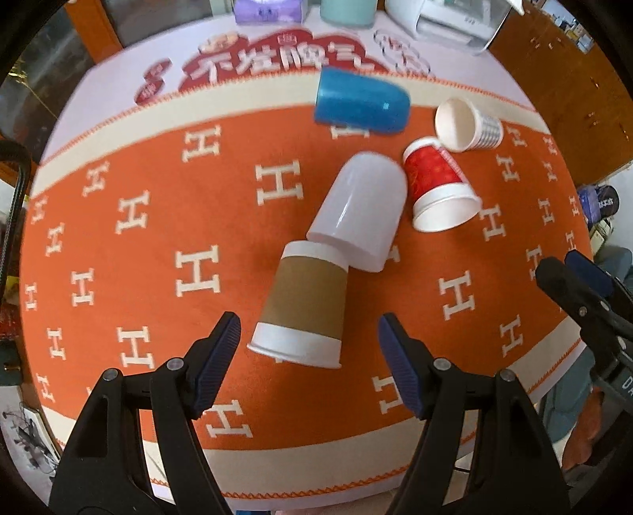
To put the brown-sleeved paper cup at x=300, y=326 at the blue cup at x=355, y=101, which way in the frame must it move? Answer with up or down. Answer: up
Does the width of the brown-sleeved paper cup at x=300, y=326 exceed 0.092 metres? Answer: nope
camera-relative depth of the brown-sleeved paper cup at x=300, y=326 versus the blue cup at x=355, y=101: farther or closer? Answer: closer
